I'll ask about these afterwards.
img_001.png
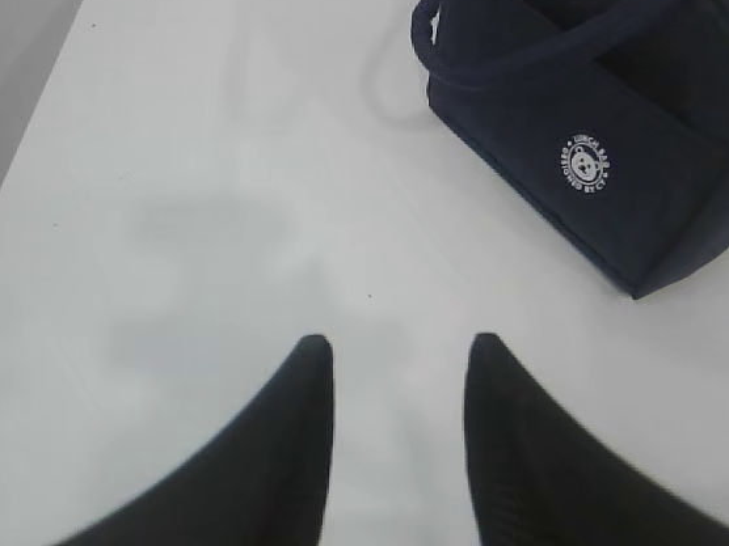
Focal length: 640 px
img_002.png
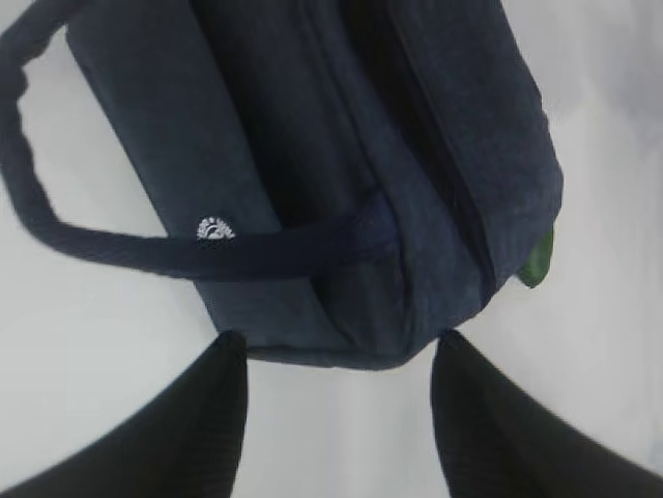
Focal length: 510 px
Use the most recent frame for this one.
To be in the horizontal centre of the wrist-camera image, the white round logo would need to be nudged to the right.
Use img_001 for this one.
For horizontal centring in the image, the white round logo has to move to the left.
